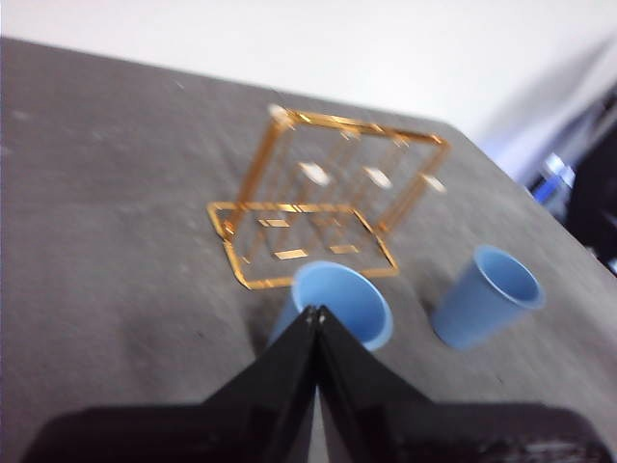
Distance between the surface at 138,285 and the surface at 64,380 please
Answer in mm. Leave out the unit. 102
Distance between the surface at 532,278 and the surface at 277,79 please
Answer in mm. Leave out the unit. 584
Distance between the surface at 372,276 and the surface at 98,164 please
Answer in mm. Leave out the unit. 342
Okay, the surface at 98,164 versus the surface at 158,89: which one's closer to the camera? surface at 98,164
